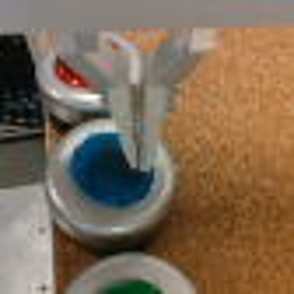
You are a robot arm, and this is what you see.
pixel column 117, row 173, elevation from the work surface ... 0.047 m
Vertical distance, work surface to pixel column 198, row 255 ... 0.000 m
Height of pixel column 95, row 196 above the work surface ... 0.043 m
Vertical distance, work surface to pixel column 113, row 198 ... 0.043 m
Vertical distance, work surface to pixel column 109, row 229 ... 0.035 m
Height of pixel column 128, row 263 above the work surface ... 0.035 m
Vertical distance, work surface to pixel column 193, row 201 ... 0.000 m
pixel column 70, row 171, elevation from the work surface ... 0.044 m
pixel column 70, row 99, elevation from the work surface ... 0.036 m
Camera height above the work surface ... 0.199 m
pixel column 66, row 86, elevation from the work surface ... 0.039 m
